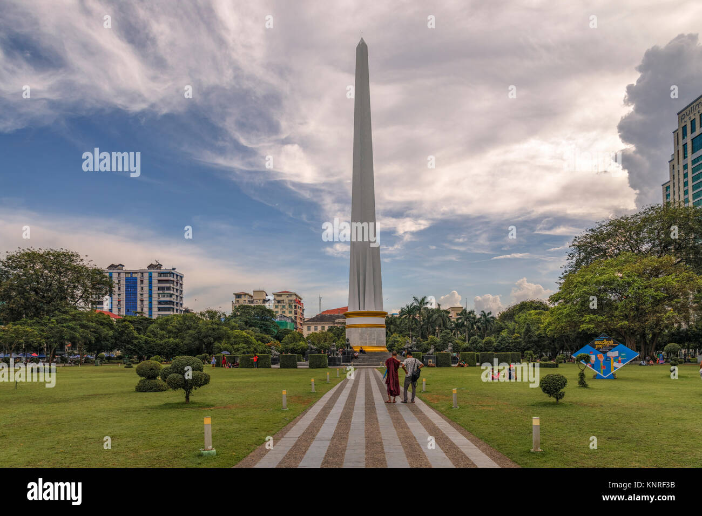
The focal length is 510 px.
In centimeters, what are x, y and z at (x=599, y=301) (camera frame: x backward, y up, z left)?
(-5159, -443, -2533)

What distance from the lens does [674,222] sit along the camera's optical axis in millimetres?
62938

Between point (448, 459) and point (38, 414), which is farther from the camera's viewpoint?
point (38, 414)

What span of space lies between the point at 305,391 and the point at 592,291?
35323mm

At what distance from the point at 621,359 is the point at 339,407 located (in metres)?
22.9

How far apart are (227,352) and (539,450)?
54326 millimetres

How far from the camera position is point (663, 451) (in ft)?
39.2

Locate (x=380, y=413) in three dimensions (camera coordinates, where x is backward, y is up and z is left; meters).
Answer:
(-18.84, -5.78, -1.12)

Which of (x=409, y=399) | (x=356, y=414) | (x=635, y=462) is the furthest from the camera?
(x=409, y=399)

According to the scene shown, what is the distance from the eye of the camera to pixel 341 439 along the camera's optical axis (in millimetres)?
13617

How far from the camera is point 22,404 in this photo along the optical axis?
2312 centimetres

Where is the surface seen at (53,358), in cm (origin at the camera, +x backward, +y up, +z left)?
(-7038, -1400, 4139)

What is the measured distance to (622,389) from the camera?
1072 inches

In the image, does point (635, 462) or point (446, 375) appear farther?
point (446, 375)

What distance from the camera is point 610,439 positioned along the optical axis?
44.5ft

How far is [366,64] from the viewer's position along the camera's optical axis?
74375 millimetres

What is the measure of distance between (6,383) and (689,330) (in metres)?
75.5

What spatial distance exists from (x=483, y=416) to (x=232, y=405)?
1042 centimetres

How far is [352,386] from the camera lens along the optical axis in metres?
31.8

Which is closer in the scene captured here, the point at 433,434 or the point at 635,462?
the point at 635,462

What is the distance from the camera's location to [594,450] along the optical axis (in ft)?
39.9

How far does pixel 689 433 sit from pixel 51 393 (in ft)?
97.2

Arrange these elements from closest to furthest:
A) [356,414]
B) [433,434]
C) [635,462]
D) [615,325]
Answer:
[635,462] < [433,434] < [356,414] < [615,325]
